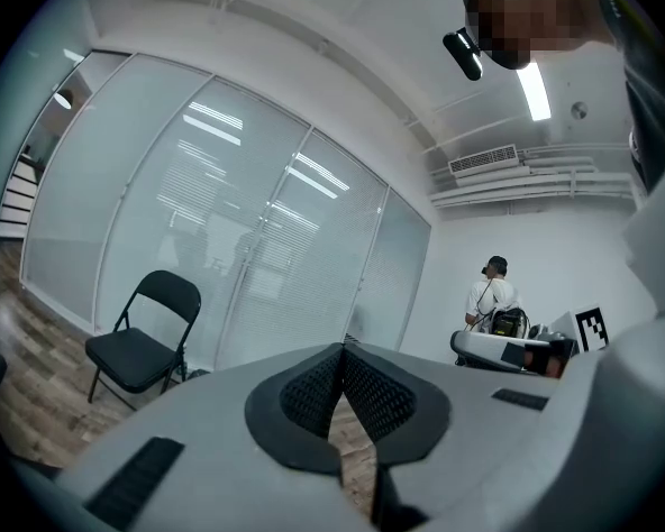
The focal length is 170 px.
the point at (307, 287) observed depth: 152.3 cm
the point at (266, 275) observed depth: 134.4 cm
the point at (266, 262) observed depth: 133.5 cm
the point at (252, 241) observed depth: 126.4 cm
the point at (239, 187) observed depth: 117.1 cm
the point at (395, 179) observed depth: 198.2 cm
